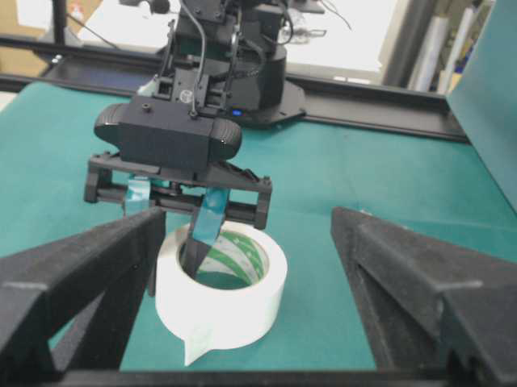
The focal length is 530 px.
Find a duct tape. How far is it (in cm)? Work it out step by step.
Pixel: (211, 318)
Edge pixels: (156, 306), (286, 261)
Span in the image = √((286 - 156)² + (306 - 261)²) = 138 px
Actual span ≈ 10.5 cm
Depth = focal length · actual span / span in the image = 530 · 10.5 / 138 = 40.3 cm
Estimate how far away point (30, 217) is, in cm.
55.2
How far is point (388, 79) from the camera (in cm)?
339.7
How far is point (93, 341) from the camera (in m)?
0.118
